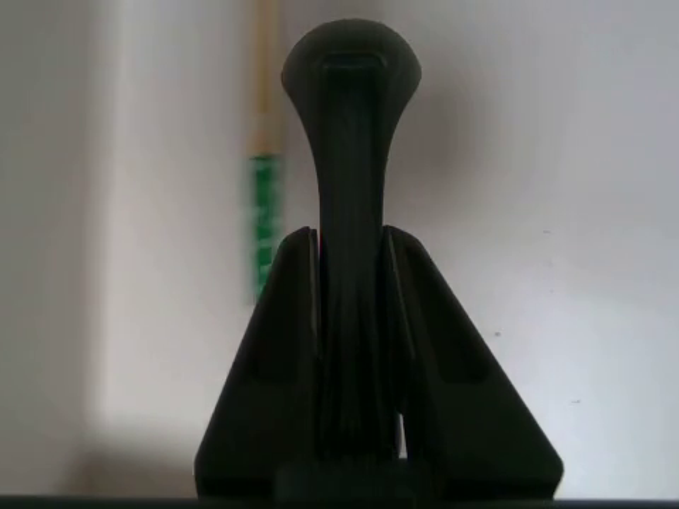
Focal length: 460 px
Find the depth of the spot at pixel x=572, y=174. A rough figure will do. Approx. 20cm.
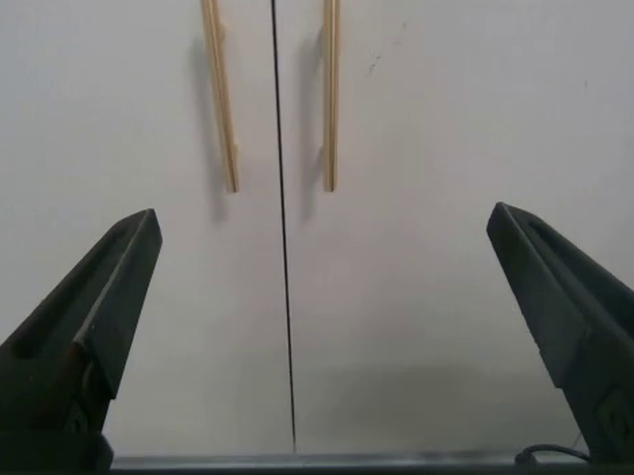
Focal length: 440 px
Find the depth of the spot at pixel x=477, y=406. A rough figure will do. Approx. 57cm.
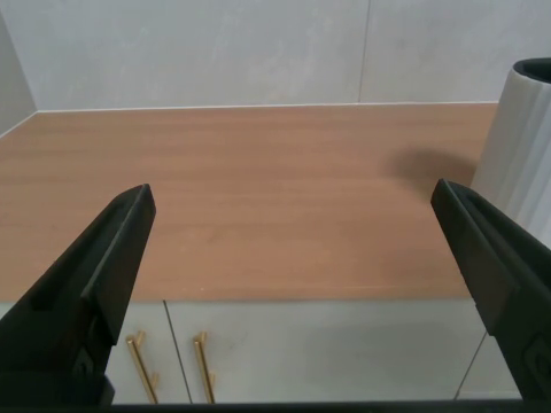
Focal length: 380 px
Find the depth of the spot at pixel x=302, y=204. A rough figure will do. Approx. 50cm.
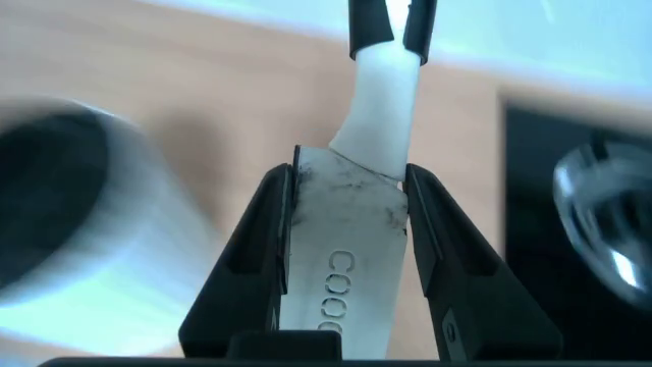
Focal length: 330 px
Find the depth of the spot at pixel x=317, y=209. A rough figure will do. Approx. 13cm.
